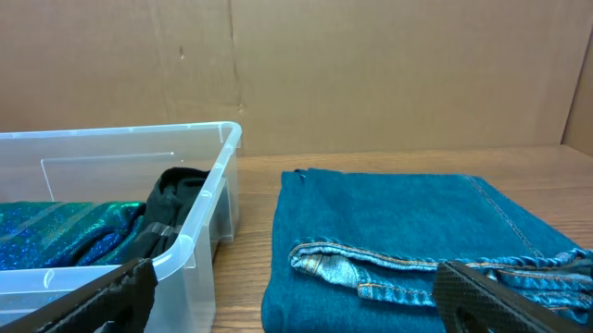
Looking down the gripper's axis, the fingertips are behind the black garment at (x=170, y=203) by 18.6cm.
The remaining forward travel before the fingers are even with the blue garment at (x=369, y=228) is 20.2cm.
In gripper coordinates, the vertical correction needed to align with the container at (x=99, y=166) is 10.6cm down.
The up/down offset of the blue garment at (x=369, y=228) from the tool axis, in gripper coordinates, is 12.9cm down.
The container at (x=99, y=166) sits 43.2cm from the gripper's fingertips.
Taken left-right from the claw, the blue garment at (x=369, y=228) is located 8.2cm right.
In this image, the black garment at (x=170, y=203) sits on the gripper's left.
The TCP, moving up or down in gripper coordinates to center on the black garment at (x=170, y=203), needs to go 8.9cm down.
